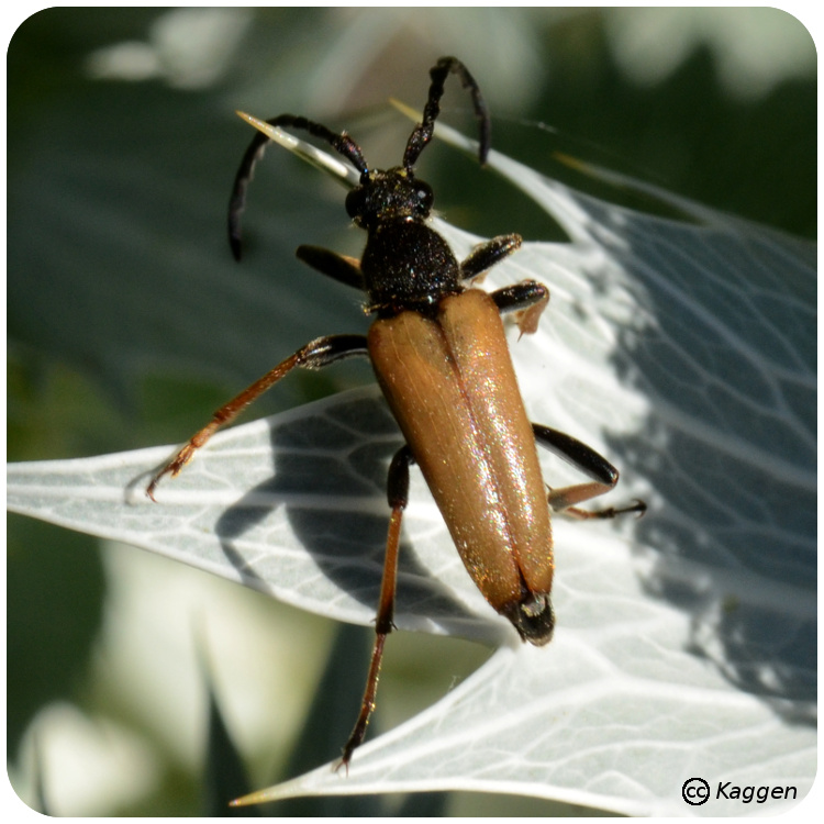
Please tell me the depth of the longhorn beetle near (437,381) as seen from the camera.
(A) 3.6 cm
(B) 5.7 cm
(A)
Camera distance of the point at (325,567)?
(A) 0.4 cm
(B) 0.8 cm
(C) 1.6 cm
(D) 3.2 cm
(D)
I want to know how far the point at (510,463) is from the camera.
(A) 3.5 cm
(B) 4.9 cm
(A)
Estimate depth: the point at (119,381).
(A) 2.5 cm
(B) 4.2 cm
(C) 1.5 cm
(B)
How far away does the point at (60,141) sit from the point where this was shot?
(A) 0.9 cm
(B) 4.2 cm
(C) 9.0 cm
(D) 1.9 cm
(B)
